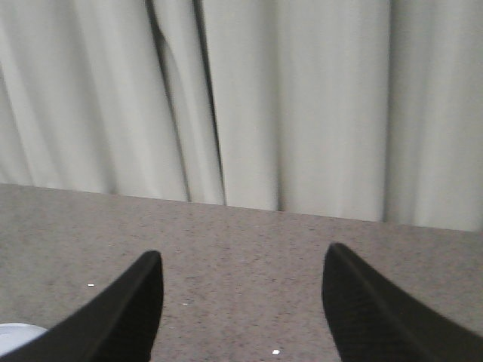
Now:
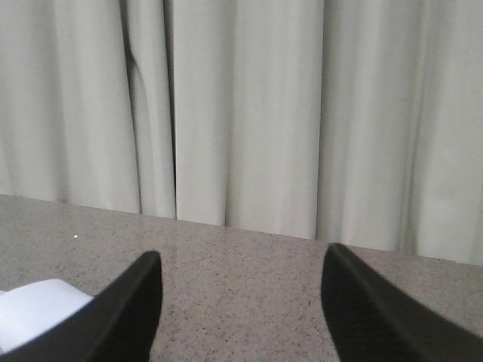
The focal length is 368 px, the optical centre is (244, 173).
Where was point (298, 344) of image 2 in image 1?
out of view
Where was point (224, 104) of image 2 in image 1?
[266, 77]
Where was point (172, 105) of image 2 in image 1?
[207, 84]
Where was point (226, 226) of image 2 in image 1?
[280, 211]
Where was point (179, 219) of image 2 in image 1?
[228, 205]
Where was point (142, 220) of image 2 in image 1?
[189, 209]
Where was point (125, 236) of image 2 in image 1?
[175, 233]
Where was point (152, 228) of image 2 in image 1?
[202, 219]
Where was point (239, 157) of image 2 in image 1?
[288, 134]
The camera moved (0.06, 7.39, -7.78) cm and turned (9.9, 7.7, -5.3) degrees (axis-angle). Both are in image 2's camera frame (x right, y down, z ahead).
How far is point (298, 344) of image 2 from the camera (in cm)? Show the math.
Match in image 1: out of view, so can't triangulate
Estimated depth: about 40.3 cm
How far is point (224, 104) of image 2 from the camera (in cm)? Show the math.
Match in image 1: (266, 77)
Lens distortion: small
Corrected for the turn = (266, 77) rotated by (-9.9, -7.7, 5.3) degrees = (222, 143)
Parallax in y = 143 - 104 = 39 px
Pixels from centre = 143 - 173 = -30 px
Depth = (focal length * move down - pixels from centre * move ahead) / parallax = (368 * 7.39 - (-30) * (-7.78)) / 39 = (2719.52 - 233.4) / 39 = 2486.12 / 39 = 63.7 cm
